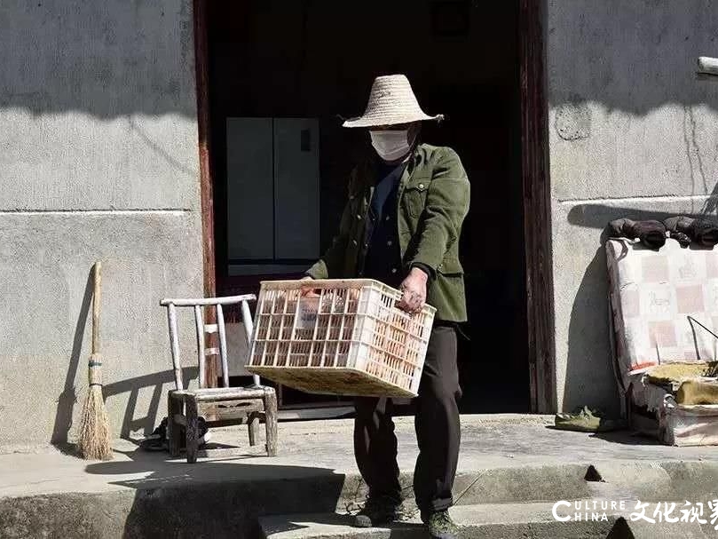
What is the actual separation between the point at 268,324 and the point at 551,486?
6.48 feet

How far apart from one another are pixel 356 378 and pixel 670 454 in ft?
8.67

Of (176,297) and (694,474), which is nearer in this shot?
(694,474)

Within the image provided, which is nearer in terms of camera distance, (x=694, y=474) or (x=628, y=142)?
(x=694, y=474)

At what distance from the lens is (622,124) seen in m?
7.77

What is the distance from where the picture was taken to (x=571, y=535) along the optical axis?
5.55 metres

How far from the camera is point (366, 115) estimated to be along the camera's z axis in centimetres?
527

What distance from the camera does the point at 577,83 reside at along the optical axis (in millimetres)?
7713

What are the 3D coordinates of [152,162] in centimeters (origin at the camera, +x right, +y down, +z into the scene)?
(-131, -68, 727)

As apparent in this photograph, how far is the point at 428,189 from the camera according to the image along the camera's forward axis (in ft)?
17.2

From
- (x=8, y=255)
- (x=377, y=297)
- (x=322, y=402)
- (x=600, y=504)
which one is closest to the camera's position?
(x=377, y=297)

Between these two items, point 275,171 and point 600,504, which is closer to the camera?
point 600,504

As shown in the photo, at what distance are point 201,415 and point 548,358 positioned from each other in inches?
99.1

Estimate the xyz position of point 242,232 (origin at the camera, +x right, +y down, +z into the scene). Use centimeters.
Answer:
(-95, -31, 943)

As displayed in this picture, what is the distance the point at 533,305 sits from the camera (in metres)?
7.84

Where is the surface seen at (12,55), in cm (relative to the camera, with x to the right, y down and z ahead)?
(-214, -133, 711)

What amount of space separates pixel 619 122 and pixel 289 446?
309 centimetres

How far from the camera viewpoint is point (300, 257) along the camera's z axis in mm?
9487

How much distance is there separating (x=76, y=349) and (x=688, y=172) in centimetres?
422

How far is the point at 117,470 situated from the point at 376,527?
5.74 ft

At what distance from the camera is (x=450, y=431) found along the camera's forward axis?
199 inches

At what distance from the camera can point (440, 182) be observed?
522 centimetres

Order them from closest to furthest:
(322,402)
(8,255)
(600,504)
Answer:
1. (600,504)
2. (8,255)
3. (322,402)
